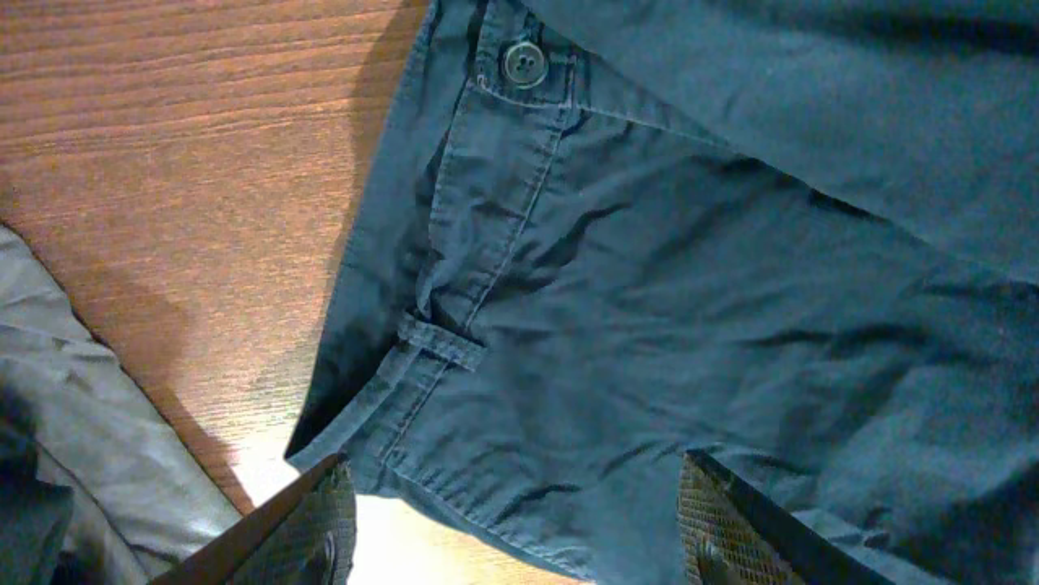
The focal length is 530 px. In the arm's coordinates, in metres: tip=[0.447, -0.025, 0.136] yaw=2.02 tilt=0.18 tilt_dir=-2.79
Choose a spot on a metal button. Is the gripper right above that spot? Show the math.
Metal button: at (525, 65)
Spot straight below the gripper: (515, 290)
Error right in the image ≈ 0.002 m
Error up in the image ≈ 0.083 m
Image right, in the arm's axes = (cos(yaw), sin(yaw)) = (cos(2.02), sin(2.02)) = (-0.434, 0.901)
Image up, in the arm's axes = (-sin(yaw), cos(yaw)) = (-0.901, -0.434)
Move = error right * image right + error up * image up = 0.002 * (-0.434, 0.901) + 0.083 * (-0.901, -0.434) = (-0.076, -0.034) m
New position = tip + move = (0.447, -0.025) + (-0.076, -0.034) = (0.371, -0.059) m
Distance to move = sqrt((-0.076)^2 + (-0.034)^2) = 0.083 m
Lined up (within 0.02 m)? 0.083 >= 0.02, so no
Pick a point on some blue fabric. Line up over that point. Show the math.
Blue fabric: at (690, 249)
Spot straight below the gripper: (515, 290)
Error right in the image ≈ 0.072 m
Error up in the image ≈ 0.016 m
Image right, in the arm's axes = (cos(yaw), sin(yaw)) = (cos(2.02), sin(2.02)) = (-0.434, 0.901)
Image up, in the arm's axes = (-sin(yaw), cos(yaw)) = (-0.901, -0.434)
Move = error right * image right + error up * image up = 0.072 * (-0.434, 0.901) + 0.016 * (-0.901, -0.434) = (-0.046, 0.058) m
New position = tip + move = (0.447, -0.025) + (-0.046, 0.058) = (0.401, 0.033) m
Distance to move = sqrt((-0.046)^2 + 0.058^2) = 0.074 m
Already lined up (within 0.02 m)? 0.074 >= 0.02, so no
